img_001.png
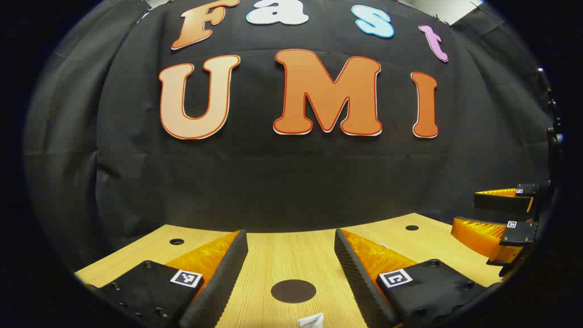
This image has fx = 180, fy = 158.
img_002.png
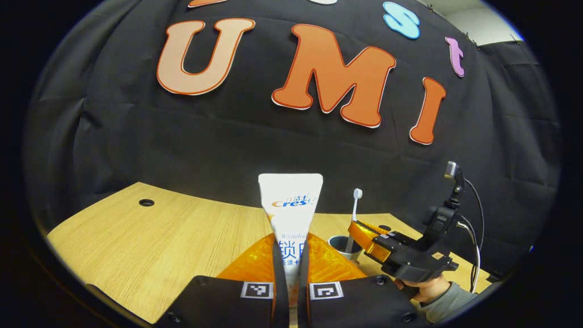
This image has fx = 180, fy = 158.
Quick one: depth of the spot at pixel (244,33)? It's 16.7 in away.
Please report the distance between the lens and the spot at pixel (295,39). It's about 17.6 in away.
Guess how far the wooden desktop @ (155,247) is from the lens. Maybe 12.8 in.
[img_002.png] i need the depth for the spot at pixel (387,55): About 18.9 in.
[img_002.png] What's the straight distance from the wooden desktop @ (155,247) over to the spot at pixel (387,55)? 39.9 in
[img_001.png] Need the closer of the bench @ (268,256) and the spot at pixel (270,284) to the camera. Looks like the spot at pixel (270,284).
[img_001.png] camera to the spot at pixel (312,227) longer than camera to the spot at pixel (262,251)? Yep
